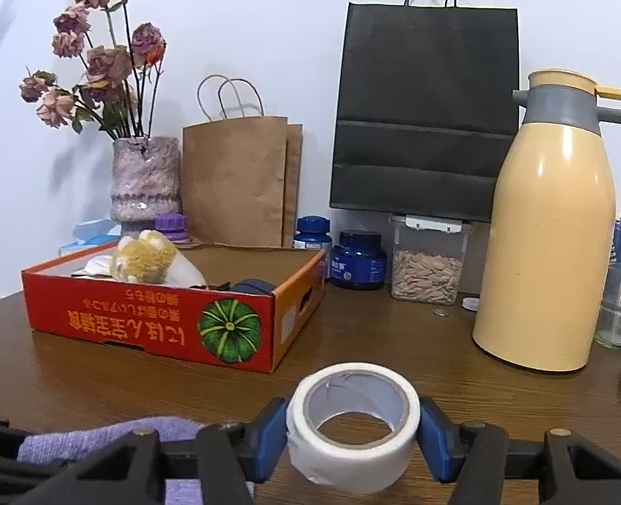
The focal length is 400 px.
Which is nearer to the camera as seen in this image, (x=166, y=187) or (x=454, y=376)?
(x=454, y=376)

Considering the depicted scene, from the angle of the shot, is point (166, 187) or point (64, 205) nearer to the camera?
point (166, 187)

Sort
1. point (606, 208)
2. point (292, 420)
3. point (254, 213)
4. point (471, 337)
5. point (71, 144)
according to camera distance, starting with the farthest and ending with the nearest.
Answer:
point (71, 144)
point (254, 213)
point (471, 337)
point (606, 208)
point (292, 420)

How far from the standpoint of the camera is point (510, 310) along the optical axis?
1.159 ft

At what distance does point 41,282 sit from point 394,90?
19.90 inches

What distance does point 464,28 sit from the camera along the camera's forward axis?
469mm

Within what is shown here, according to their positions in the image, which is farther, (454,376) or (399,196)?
(399,196)

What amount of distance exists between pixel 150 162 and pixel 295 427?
0.617m

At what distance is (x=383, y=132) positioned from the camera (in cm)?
52.5

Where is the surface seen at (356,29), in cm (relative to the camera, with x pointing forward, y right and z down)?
(52.0, 5.8, -33.5)

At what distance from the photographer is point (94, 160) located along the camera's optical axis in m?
0.793

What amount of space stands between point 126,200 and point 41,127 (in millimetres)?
505

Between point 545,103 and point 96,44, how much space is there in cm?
91.7

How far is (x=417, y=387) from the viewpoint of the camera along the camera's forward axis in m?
0.313

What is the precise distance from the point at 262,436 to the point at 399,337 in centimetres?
34.6

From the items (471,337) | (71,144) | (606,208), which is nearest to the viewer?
(606,208)

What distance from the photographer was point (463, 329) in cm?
45.2

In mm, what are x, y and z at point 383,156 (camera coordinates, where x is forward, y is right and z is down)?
(527, 98, -134)

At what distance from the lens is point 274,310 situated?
317 millimetres

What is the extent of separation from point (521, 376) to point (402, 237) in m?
0.267

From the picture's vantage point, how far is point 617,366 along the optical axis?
0.342 metres

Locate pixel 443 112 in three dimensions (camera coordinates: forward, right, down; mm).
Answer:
(498, 174, -197)

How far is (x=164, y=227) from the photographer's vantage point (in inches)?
24.43
